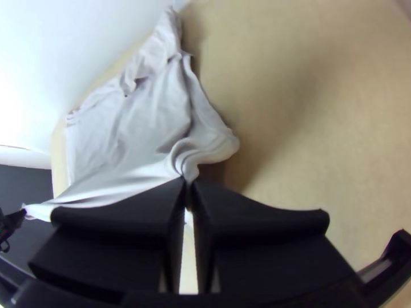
> I'd like to know the distance between the spot at pixel (215, 20) and the spot at pixel (221, 180). (Unit: cm) Digits only.
25.7
> I'd like to know the distance between the spot at pixel (278, 181) and the spot at pixel (300, 184). (Unit: cm) Digits only.
2.7
> I'd like to know the distance between the spot at pixel (53, 30) and the spot at pixel (163, 44). (Unit: cm) Digits only.
29.4
